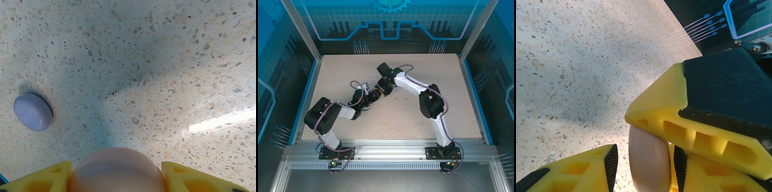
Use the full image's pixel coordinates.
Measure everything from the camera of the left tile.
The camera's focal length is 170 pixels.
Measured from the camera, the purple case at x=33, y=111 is 189 mm away.
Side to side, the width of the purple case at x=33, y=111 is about 47 mm.
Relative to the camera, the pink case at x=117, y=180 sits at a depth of 70 mm.
